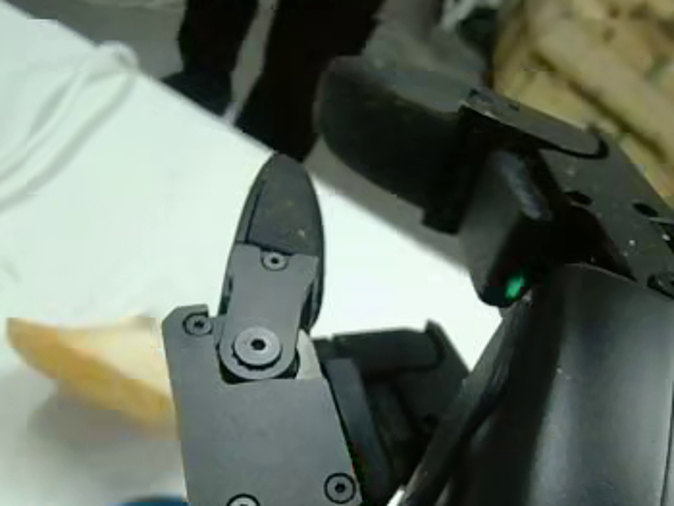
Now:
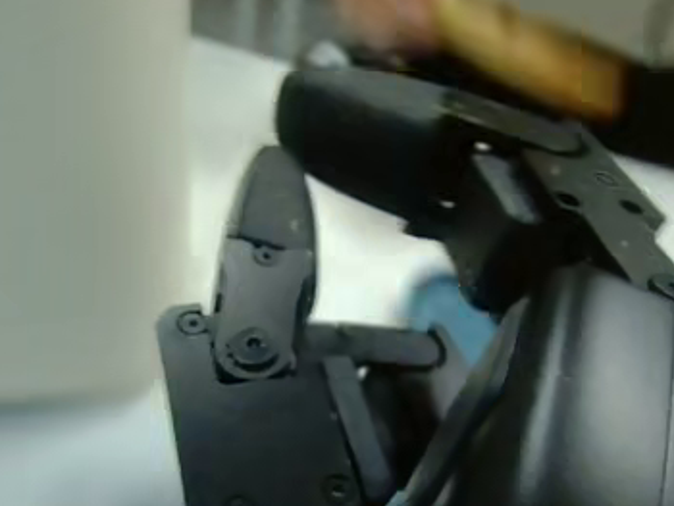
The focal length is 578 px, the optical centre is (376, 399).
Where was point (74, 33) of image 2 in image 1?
out of view
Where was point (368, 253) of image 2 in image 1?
[52, 491]
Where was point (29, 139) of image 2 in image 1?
out of view
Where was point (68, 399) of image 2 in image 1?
out of view
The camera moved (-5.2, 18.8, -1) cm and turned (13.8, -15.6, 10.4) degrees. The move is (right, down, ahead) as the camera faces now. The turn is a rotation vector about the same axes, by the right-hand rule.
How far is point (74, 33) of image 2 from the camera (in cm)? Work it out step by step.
Same point in image 1: out of view, so can't triangulate
Estimated depth ~ 11.9 cm
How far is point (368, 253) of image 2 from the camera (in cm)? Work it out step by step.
Same point in image 1: (52, 491)
Lens distortion: small
With the camera's turn undone = (52, 491) rotated by (-13.8, 15.6, -10.4) degrees = (252, 668)
Parallax in y = 668 - 253 = 415 px
Pixels from centre = 668 - 399 = 269 px
Depth = (focal length * move down - pixels from centre * move ahead) / parallax = (578 * 18.8 - 269 * (-1)) / 415 = (10866.4 - (-269)) / 415 = 11135.4 / 415 = 26.8 cm
